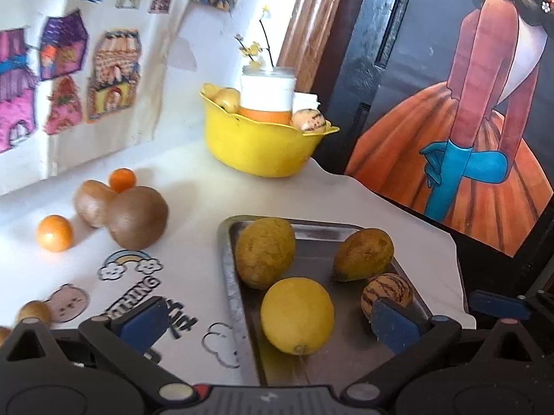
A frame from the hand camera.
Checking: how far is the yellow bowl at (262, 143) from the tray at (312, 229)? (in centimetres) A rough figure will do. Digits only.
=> 14
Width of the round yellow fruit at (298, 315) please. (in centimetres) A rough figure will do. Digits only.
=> 5
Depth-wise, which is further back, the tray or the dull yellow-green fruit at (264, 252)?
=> tray
